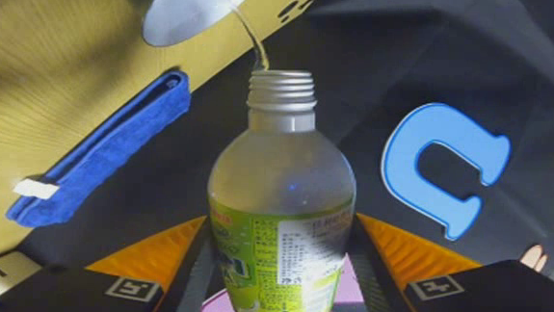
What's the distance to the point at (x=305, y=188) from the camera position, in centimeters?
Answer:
Maybe 11cm.
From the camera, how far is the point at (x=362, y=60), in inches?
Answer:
24in, roughly.
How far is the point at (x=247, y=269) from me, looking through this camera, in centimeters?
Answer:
Roughly 12cm.
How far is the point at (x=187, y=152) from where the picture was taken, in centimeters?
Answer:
Looks like 47cm.
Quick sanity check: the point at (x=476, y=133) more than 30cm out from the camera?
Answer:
Yes.
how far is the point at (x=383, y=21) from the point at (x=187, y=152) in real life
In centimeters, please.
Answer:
Looks like 55cm.
